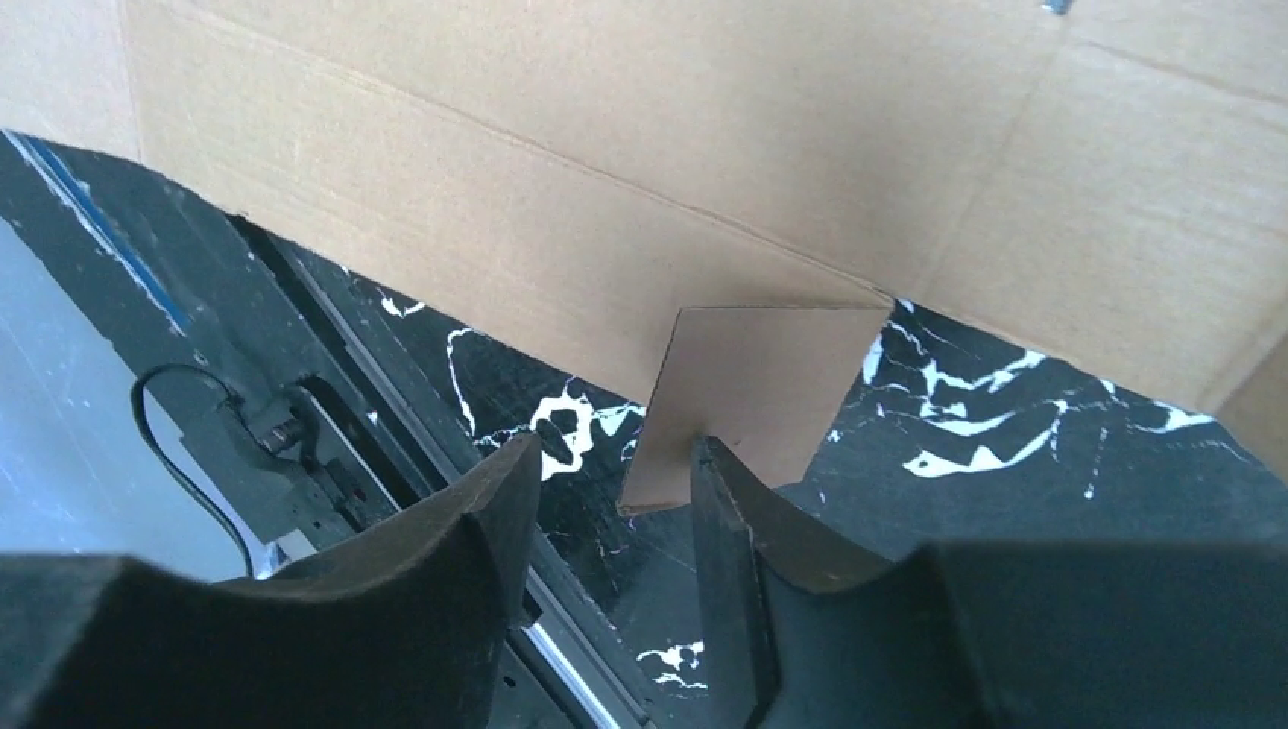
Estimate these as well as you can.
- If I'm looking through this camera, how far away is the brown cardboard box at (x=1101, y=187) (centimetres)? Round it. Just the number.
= 13
